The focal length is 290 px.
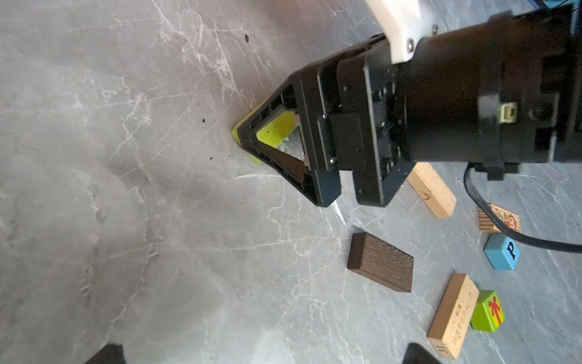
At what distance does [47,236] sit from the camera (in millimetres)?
138

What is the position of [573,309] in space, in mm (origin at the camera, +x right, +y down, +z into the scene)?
(394, 169, 437)

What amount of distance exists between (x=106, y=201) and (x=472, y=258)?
1.186 ft

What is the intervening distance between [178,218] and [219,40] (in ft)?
0.440

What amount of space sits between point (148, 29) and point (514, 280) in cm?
46.1

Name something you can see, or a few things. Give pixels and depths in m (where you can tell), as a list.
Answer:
- long tan wooden block [453, 317]: 0.273 m
- green wooden cube [487, 311]: 0.295 m
- small tan picture block [510, 221]
- small blue wooden cube [501, 251]: 0.338 m

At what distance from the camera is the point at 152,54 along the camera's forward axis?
19.3cm

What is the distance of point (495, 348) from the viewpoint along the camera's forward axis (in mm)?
321

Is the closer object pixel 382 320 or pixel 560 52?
pixel 560 52

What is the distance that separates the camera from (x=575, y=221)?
1.692ft

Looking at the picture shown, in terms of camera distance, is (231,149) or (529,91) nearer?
(529,91)

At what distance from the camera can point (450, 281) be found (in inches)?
11.96

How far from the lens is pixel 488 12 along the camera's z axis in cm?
53.0

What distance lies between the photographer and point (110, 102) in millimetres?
171

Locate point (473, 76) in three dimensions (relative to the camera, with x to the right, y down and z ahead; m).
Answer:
(0.071, -0.039, 0.124)

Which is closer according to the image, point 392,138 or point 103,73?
point 392,138

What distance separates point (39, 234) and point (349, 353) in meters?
0.217

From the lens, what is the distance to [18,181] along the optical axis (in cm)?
13.7
